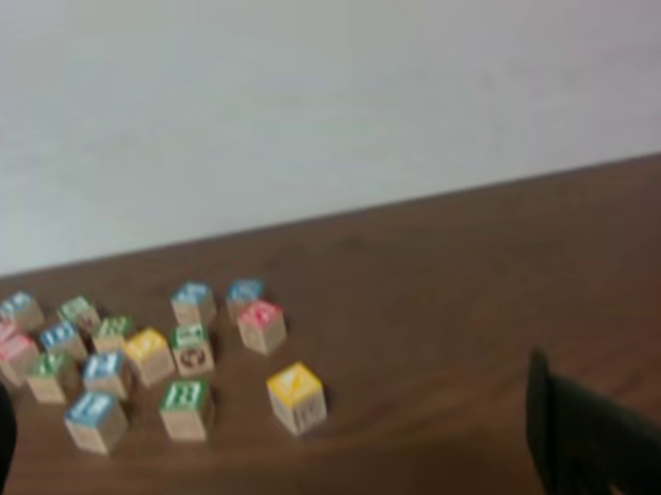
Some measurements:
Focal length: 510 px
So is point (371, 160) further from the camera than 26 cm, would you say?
Yes

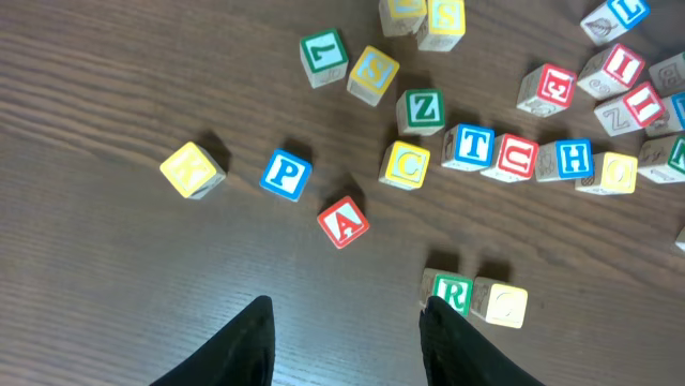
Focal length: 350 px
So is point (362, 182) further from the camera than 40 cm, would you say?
No

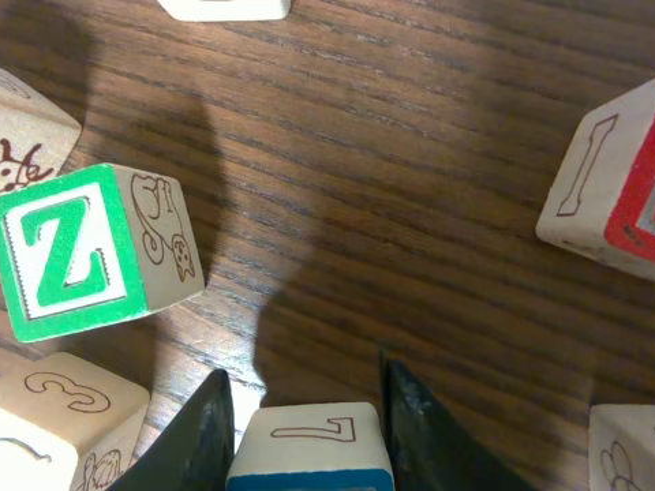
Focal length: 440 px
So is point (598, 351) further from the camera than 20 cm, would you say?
No

